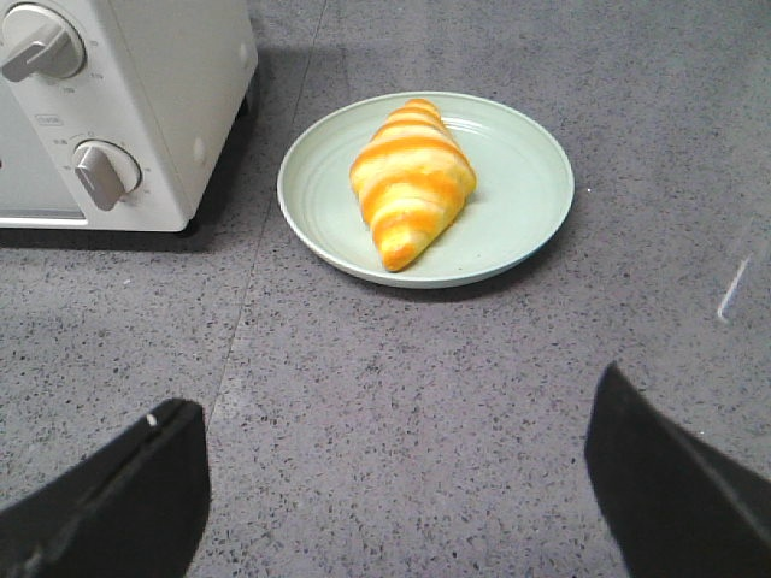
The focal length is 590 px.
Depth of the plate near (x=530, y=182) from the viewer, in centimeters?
The camera is 41.5 cm from the plate near (x=530, y=182).
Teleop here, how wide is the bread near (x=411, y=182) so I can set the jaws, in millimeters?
It's about 76 mm across.
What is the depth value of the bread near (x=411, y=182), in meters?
Maybe 0.369 m.
